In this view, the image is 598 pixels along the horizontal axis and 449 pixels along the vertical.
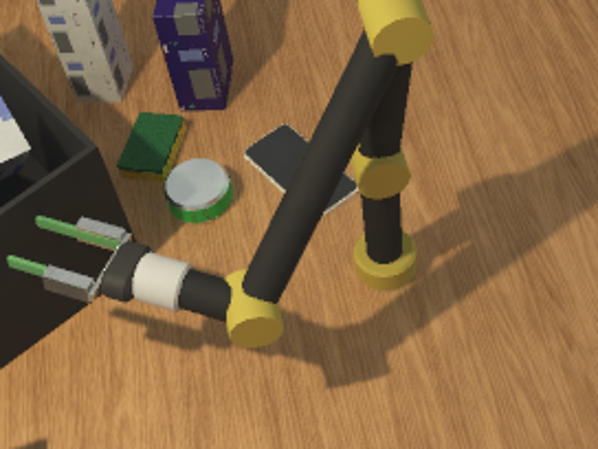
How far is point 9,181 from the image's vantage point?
1380mm

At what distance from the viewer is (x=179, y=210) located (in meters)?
1.283

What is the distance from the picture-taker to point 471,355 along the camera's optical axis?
1.148 m

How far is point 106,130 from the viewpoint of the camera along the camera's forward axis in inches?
55.88

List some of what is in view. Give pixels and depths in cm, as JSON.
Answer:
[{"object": "sponge", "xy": [152, 146], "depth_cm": 135.6}, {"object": "box", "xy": [194, 38], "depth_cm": 131.3}]

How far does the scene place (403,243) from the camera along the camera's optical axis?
47.45 inches

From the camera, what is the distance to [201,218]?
4.232 ft

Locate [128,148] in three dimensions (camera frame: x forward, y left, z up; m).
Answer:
(1.359, 0.226, 0.101)

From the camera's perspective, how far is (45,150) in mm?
1308

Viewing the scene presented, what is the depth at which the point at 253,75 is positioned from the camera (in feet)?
4.751
